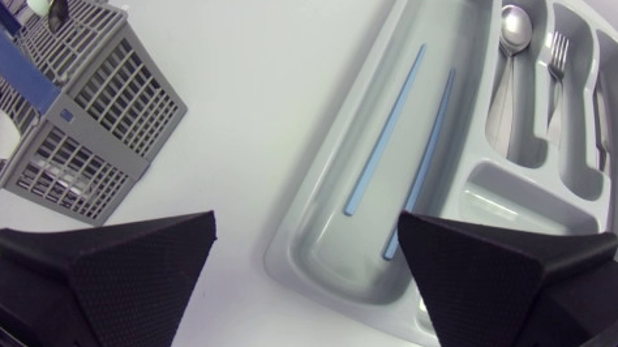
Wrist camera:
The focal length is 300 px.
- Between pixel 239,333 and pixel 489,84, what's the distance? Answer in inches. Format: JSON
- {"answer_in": 9.8}
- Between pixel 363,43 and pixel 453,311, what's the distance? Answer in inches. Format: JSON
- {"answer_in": 10.0}
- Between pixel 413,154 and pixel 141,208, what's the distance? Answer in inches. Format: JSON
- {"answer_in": 9.0}
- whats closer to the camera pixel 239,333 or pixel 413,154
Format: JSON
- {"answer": "pixel 239,333"}
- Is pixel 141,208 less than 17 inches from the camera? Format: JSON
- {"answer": true}
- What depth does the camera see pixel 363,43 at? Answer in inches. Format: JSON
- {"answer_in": 10.3}
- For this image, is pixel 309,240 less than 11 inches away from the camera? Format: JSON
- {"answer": true}
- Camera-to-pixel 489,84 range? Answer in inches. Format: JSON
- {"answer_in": 6.9}
